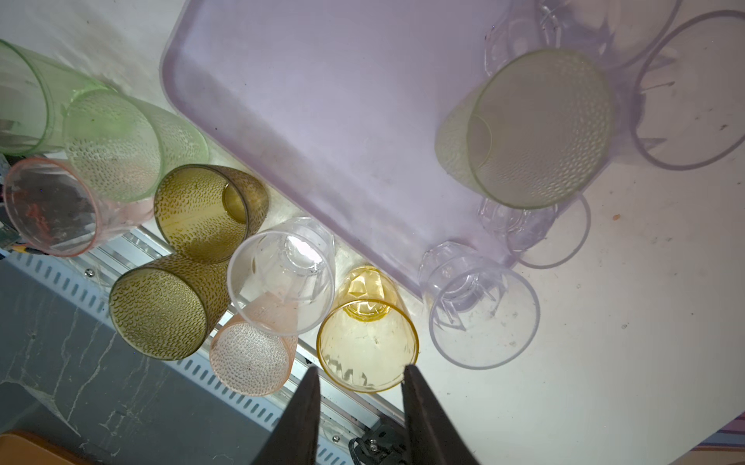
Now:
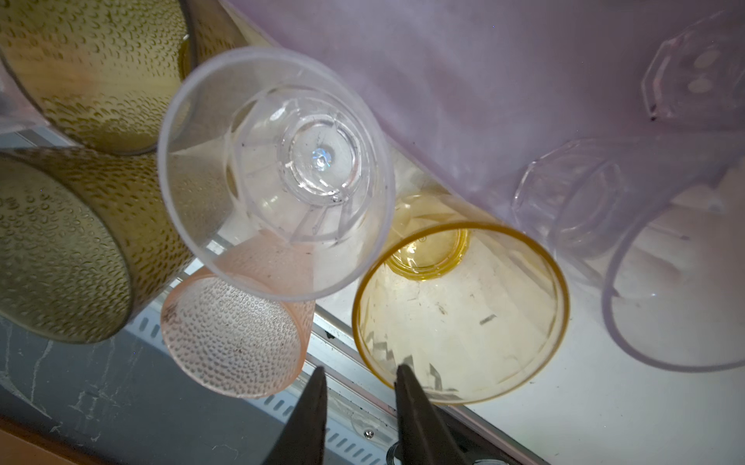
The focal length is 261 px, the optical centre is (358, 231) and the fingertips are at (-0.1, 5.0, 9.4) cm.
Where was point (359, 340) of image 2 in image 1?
[321, 359]
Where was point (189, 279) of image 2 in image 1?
[227, 324]
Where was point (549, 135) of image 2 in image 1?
[435, 237]
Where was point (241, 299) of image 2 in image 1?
[249, 335]
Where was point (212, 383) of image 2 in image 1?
[234, 387]
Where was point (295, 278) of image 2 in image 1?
[287, 323]
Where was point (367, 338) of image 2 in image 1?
[325, 358]
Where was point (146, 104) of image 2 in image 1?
[207, 224]
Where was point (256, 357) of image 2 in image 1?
[259, 373]
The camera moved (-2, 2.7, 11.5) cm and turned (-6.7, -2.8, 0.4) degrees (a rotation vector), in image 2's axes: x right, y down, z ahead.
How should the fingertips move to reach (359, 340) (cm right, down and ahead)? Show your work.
Same point in image 1: (321, 359)
Lens distortion: small, but non-square pixels can throw off triangulation
Estimated depth ≈ 10.8 cm
Right of the camera ≈ 0.1 cm
Down from the camera ≈ 4.2 cm
From the fingertips = (right, down, depth) - fingertips = (0.1, 4.2, 10.8) - (-0.1, 5.0, 9.4) = (0.2, -0.8, 1.4) cm
Would the fingertips close on that exact spot? no
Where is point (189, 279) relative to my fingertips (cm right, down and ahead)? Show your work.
Same point in image 1: (227, 324)
Lens distortion: small
Corrected for the turn = (227, 324) rotated by (6.7, 2.8, -0.4) degrees = (247, 290)
Parallax in x = 247 - 189 = 58 px
Pixels from centre = 247 - 358 = -111 px
Depth = (focal length · move right - pixels from centre · move ahead) / parallax = (261 · (-2) - (-111) · 11.5) / 58 = (-522 - (-1276.5)) / 58 = 754.5 / 58 = 13.0 cm
Right of the camera = (x - centre x) · depth / focal length = (189 - 358) · 13.0 / 261 = -8.4 cm
Down from the camera = (y - centre y) · depth / focal length = (279 - 231) · 13.0 / 261 = 2.4 cm
From the fingertips = (right, down, depth) - fingertips = (-8.4, 2.4, 13.0) - (-0.1, 5.0, 9.4) = (-8.3, -2.6, 3.6) cm
Would the fingertips close on that exact spot? no
